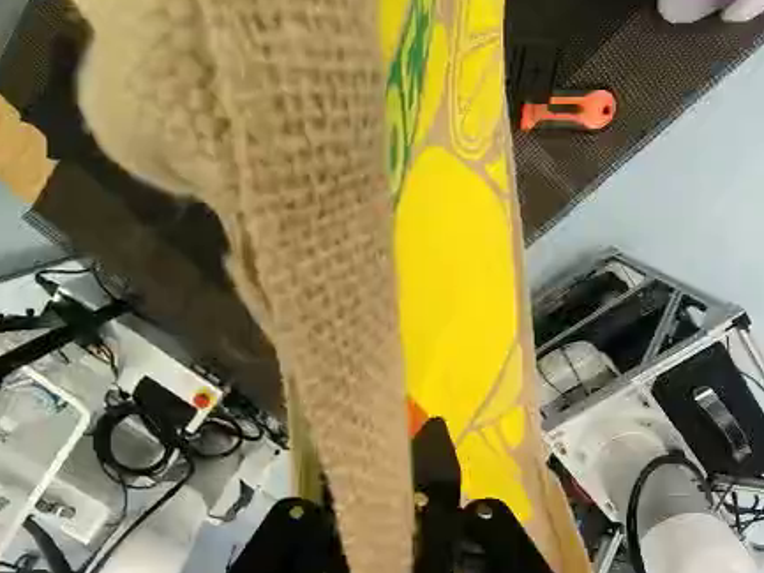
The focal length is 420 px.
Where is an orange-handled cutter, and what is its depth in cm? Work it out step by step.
Position in the image: (581, 111)
Edges: (523, 110), (614, 110)
Span in pixels = 614 - 523 = 91 px
True span ≈ 9.9 cm
Depth = focal length · true span / span in pixels = 420 · 9.9 / 91 = 45.7 cm
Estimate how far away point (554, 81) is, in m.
0.450
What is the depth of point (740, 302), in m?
1.141
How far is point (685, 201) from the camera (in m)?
1.058
